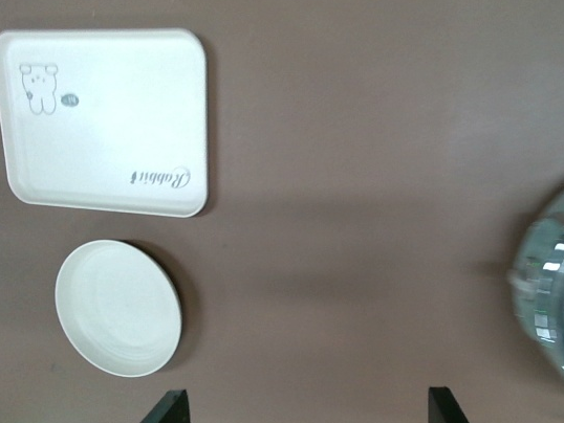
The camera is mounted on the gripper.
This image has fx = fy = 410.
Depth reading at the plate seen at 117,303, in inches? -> Maybe 23.1 inches.
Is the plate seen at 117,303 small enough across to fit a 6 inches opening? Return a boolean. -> false
